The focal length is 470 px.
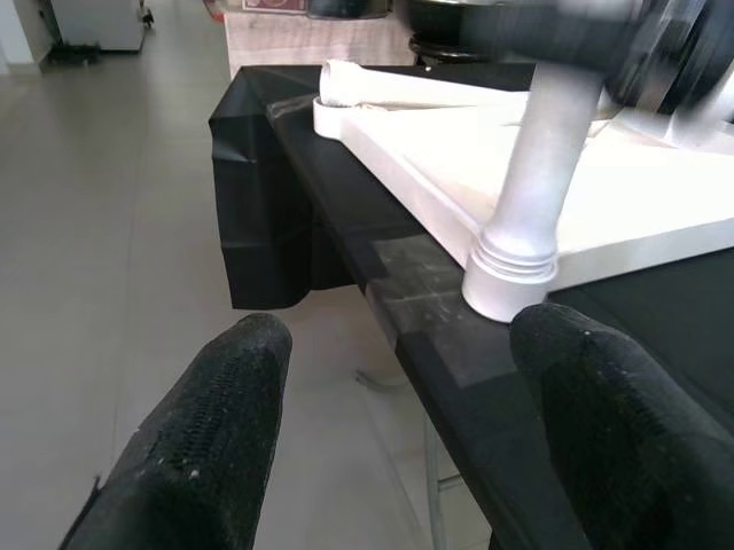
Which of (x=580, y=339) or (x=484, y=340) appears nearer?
(x=580, y=339)

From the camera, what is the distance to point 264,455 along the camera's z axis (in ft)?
0.249

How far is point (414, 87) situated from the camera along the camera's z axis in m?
0.483

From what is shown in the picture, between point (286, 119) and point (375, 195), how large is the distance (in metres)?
0.202

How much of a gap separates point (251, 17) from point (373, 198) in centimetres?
102.6

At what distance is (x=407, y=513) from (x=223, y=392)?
92.0 cm

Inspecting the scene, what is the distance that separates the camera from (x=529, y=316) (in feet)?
0.324

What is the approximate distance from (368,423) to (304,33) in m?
1.025

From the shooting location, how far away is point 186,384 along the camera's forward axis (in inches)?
2.85

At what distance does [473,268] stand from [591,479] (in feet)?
0.706

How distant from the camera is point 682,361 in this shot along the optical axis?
276 millimetres

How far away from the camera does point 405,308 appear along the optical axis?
0.295m

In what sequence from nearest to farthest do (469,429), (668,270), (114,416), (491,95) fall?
(469,429) < (668,270) < (491,95) < (114,416)

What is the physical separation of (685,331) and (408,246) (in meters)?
0.191

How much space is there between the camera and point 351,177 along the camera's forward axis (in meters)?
0.440

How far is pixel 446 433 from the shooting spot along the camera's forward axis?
0.777 ft

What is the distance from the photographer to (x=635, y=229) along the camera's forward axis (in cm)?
33.5

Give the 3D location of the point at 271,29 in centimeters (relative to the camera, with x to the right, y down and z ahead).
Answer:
(-26.0, -64.2, 121.8)

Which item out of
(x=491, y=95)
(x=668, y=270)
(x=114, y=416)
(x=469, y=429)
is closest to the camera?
(x=469, y=429)

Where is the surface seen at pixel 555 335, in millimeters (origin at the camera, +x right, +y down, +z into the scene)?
(34, 12, 85)

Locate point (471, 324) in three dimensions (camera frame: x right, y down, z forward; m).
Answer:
(0.063, 0.032, 0.286)

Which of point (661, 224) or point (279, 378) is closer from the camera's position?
point (279, 378)

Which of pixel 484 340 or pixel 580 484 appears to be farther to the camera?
pixel 484 340
